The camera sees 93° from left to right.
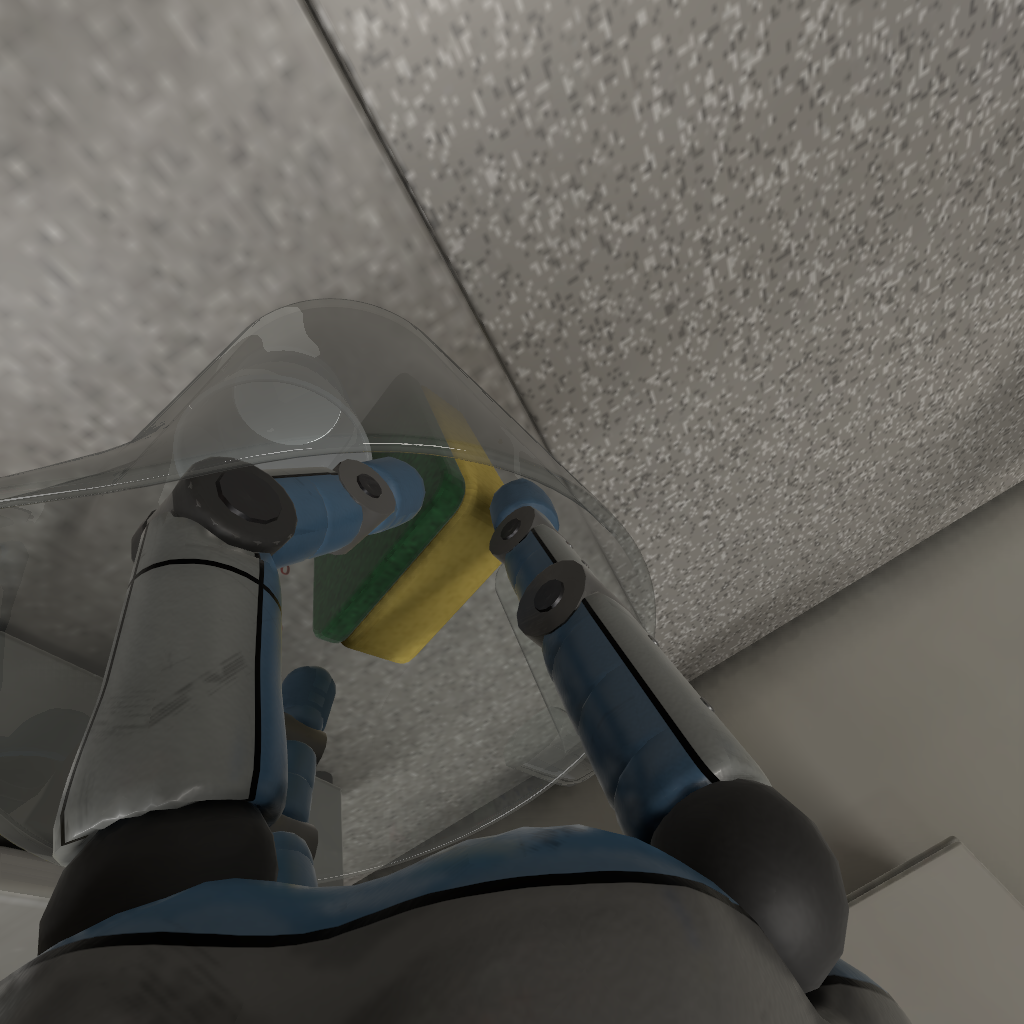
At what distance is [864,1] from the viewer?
0.180 m

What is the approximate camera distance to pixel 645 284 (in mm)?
213

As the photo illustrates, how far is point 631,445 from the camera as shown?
259mm

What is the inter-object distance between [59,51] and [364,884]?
8.18 inches

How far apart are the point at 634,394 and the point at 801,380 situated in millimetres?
106

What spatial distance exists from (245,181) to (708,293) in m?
0.190

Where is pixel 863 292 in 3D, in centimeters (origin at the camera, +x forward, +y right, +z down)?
(25.1, 18.2, -11.4)

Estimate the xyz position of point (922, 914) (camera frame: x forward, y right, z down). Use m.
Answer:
(0.202, 0.171, 0.167)

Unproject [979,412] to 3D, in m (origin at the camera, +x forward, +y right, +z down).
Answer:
(0.337, 0.324, -0.069)

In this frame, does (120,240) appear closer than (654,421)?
Yes

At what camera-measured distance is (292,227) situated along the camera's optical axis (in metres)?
0.165

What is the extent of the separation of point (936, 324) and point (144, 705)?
38.5cm

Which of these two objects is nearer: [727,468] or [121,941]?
[121,941]

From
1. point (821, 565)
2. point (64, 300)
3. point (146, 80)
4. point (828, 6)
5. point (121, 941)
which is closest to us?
point (121, 941)

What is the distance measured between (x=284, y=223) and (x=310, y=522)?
0.140 meters

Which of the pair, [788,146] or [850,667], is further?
[850,667]

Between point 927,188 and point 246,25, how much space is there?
0.288 meters

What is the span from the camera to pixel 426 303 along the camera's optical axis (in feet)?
0.624

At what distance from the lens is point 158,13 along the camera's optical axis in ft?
0.429

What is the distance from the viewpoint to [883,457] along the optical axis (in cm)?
33.1

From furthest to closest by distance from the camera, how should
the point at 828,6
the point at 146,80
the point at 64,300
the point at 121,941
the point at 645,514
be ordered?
1. the point at 645,514
2. the point at 828,6
3. the point at 64,300
4. the point at 146,80
5. the point at 121,941

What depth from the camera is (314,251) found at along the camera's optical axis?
6.70 inches

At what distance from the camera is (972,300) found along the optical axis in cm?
27.8
